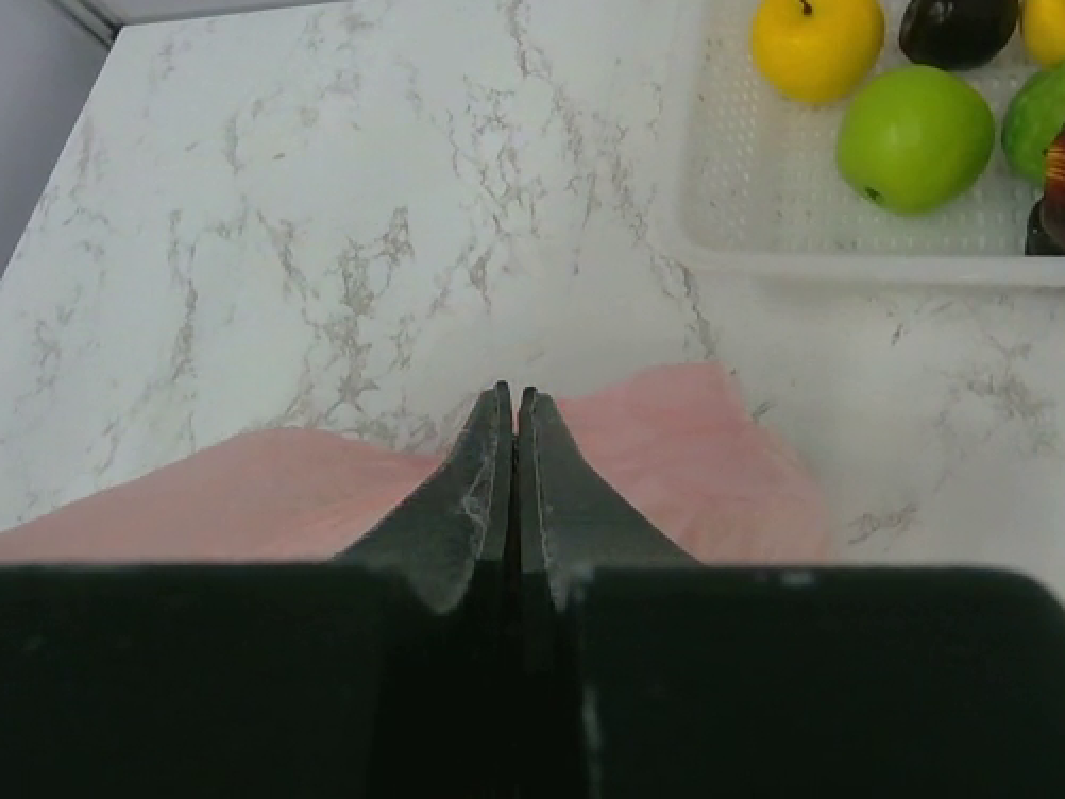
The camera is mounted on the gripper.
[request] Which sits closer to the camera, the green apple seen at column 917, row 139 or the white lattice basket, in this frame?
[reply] green apple
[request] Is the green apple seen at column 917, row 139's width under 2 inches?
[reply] Nope.
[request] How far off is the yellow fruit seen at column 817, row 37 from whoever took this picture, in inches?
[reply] 19.3
